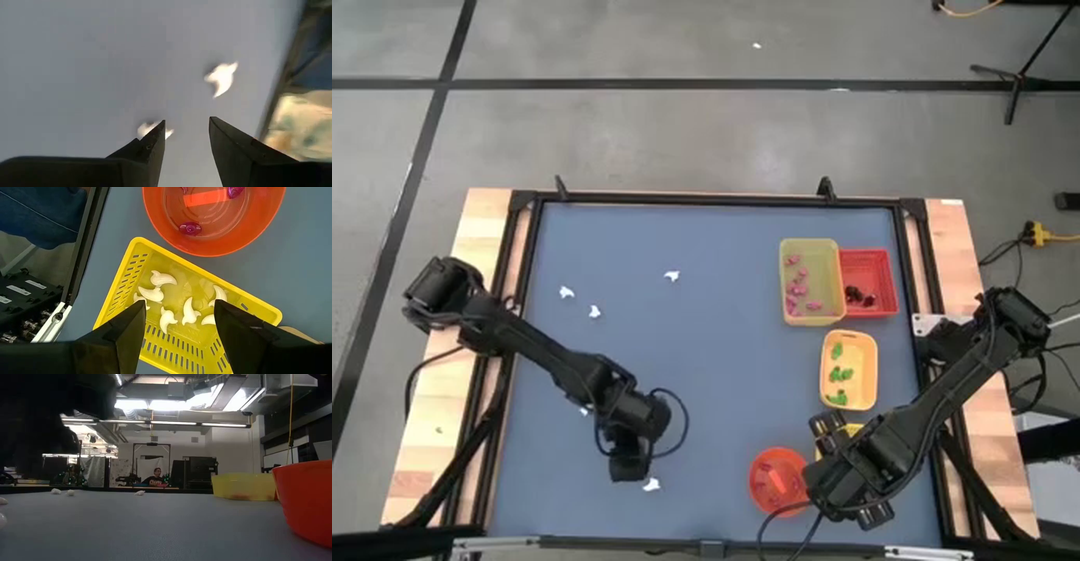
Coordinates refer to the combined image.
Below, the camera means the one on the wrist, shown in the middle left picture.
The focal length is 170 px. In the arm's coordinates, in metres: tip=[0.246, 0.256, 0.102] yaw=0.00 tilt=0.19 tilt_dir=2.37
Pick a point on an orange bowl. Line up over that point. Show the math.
Orange bowl: at (212, 218)
Going straight down, the gripper lands at: (185, 277)
Offset right in the picture ≈ 0.028 m
Offset up in the picture ≈ 0.068 m
Picture right, in the arm's axes = (cos(yaw), sin(yaw)) = (cos(0.00), sin(0.00)) = (1.000, 0.000)
Picture up, in the arm's axes = (-sin(yaw), cos(yaw)) = (0.000, 1.000)
Move = offset right × picture right + offset up × picture up = 0.028 × (1.000, 0.000) + 0.068 × (0.000, 1.000) = (0.028, 0.068) m
New position = tip + move = (0.246, 0.256) + (0.028, 0.068) = (0.274, 0.324) m
Distance to move = √(0.028² + 0.068²) = 0.074 m
Lined up before moving (within 0.02 m)? 0.074 ≥ 0.02, so no
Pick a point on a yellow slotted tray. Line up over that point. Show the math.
Yellow slotted tray: at (156, 348)
Going straight down, the gripper lands at: (185, 277)
Offset right in the picture ≈ -0.031 m
Offset up in the picture ≈ -0.078 m
Picture right, in the arm's axes = (cos(yaw), sin(yaw)) = (cos(0.00), sin(0.00)) = (1.000, 0.000)
Picture up, in the arm's axes = (-sin(yaw), cos(yaw)) = (0.000, 1.000)
Move = offset right × picture right + offset up × picture up = -0.031 × (1.000, 0.000) + (-0.078) × (0.000, 1.000) = (-0.031, -0.078) m
New position = tip + move = (0.246, 0.256) + (-0.031, -0.078) = (0.215, 0.178) m
Distance to move = √((-0.031)² + (-0.078)²) = 0.084 m
Lined up before moving (within 0.02 m)? 0.084 ≥ 0.02, so no
